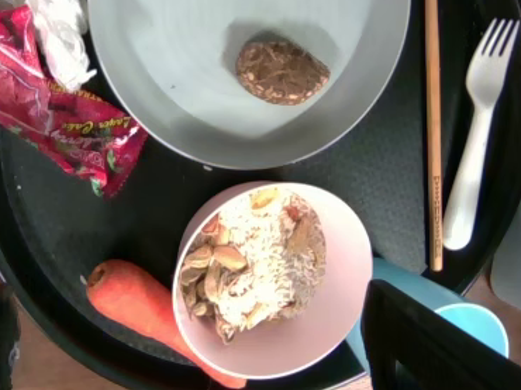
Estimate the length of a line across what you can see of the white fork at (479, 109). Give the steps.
True size: about 16.1 cm
Edges: (447, 249), (500, 19)
Size in pixels = sqrt((500 - 447)^2 + (249 - 19)^2) = 236 px
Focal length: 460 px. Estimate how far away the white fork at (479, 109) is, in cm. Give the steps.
Distance = focal length * true size / size in pixels = 460 * 16.1 / 236 = 31.4 cm
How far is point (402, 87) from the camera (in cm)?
30.2
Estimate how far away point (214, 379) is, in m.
0.292
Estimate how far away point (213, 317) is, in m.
0.276
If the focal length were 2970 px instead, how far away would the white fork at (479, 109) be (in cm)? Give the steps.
Distance = focal length * true size / size in pixels = 2970 * 16.1 / 236 = 202.6 cm
